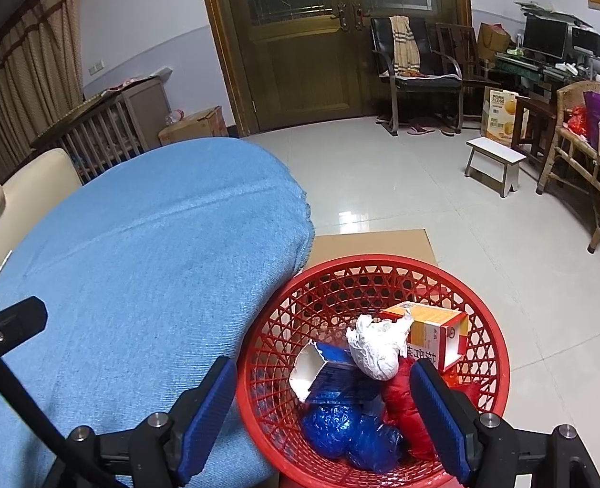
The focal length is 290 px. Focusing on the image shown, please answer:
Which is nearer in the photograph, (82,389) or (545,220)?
(82,389)

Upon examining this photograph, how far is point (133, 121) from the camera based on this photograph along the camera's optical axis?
173.3cm

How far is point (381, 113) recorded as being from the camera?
7.973ft

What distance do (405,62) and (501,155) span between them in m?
1.280

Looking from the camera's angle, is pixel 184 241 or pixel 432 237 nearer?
pixel 184 241

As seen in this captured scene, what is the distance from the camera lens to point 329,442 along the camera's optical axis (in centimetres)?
23.7

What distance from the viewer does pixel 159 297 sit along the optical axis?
10.11 inches

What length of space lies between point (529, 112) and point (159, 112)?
2.780 metres

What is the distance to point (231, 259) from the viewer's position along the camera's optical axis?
0.274m

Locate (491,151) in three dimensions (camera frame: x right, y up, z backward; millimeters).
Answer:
(957, 507, -1224)

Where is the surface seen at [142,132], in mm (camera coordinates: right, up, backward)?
(-1151, 839, -1823)

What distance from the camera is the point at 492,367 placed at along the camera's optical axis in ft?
0.682

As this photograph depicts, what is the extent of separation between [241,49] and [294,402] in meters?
2.595

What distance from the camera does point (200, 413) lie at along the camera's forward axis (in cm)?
7.2

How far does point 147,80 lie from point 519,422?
9.488ft

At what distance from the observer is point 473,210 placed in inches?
47.83

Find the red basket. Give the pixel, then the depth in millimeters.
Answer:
(483,327), 231 millimeters

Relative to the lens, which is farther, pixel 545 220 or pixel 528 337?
pixel 545 220
